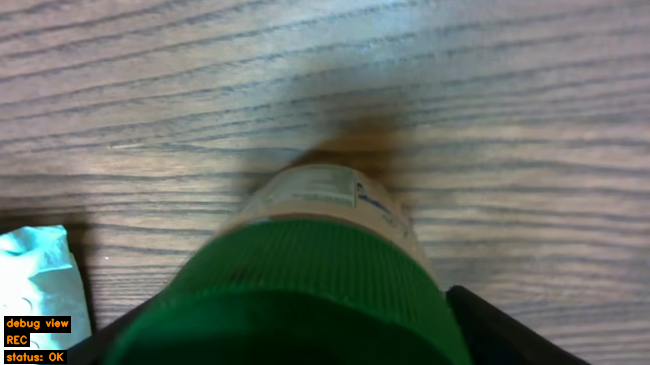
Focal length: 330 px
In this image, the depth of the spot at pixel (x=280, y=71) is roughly 12 centimeters.
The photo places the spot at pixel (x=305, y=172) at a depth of 11 centimeters.
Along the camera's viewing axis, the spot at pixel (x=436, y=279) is 13 centimeters out.
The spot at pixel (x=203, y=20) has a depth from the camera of 11 centimeters.
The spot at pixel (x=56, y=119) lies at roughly 13 centimeters from the camera.
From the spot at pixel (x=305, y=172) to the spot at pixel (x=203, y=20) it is 6 centimeters.
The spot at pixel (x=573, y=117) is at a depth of 11 centimeters.
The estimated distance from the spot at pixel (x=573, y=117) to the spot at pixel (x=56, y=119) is 19 centimeters.
